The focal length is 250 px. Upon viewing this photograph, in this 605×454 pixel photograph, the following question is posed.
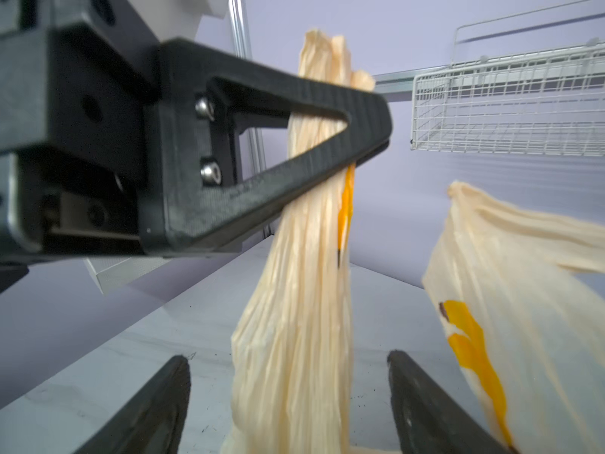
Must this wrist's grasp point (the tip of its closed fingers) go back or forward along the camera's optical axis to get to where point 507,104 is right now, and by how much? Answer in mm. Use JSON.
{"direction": "forward", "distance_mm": 285}

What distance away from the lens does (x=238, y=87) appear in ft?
0.27

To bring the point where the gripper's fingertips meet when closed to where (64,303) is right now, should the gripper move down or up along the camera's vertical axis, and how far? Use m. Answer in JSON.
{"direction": "down", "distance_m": 0.094}

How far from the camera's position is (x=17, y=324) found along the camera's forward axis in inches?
16.98

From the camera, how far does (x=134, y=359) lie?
18.35 inches

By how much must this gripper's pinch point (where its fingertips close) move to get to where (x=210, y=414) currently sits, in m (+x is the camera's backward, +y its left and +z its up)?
(-0.282, 0.130, -0.212)

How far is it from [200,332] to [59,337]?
0.28 meters

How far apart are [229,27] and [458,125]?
22.41 inches

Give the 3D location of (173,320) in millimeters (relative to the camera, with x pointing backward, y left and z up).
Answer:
(-544, 284, -190)

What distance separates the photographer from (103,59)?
0.06 meters

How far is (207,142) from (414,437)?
0.348ft

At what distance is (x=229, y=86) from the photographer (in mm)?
84

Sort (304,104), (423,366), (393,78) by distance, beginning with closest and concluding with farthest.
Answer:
(304,104) < (423,366) < (393,78)

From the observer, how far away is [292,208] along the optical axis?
86 mm

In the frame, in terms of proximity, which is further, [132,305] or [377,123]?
[132,305]

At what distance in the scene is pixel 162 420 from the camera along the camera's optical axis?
0.244 ft

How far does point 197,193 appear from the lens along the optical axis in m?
0.07

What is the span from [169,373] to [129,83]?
0.08 metres

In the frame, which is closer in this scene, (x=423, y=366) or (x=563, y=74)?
(x=563, y=74)

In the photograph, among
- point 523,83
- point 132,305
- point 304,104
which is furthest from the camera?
point 132,305

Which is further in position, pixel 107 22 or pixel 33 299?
pixel 33 299

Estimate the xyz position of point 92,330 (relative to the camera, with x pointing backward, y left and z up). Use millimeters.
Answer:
(-523, 453, -207)

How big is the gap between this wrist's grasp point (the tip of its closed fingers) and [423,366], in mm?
411

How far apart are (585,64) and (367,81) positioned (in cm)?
40.0

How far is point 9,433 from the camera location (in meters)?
0.37

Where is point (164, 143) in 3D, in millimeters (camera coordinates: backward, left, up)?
(-74, 42, 24)

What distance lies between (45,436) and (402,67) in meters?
0.79
